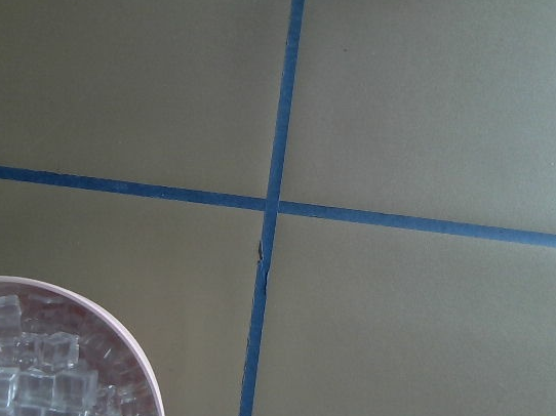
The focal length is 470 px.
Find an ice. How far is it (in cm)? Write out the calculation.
Position in the image: (1, 310)
Edges: (1, 298), (4, 336)
Span in the image = sqrt((4 - 1)**2 + (336 - 298)**2) = 38 px
Physical span ~ 2.7 cm
Depth = focal length * physical span / span in the image = 470 * 2.7 / 38 = 33.4 cm
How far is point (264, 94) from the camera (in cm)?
38.2
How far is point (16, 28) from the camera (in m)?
0.38
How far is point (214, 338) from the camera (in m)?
0.38
